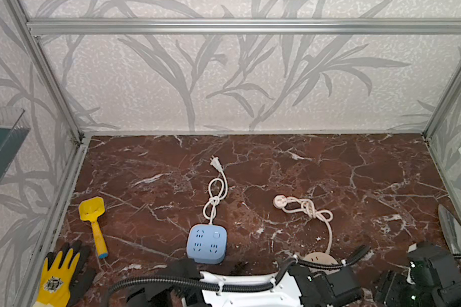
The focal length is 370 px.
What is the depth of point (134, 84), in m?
1.132
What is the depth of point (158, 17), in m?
0.970
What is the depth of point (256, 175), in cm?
113.9
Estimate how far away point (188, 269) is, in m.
0.497
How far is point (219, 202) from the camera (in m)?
1.053
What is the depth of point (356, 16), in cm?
97.8
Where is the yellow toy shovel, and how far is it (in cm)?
(90, 209), 102.8 cm
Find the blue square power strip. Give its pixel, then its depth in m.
(210, 240), 0.960 m
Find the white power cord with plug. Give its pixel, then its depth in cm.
(217, 187), 110.0 cm
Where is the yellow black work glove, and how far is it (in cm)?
(67, 274), 90.1 cm
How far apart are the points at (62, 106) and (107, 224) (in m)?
0.409
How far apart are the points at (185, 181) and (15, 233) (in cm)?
46.5
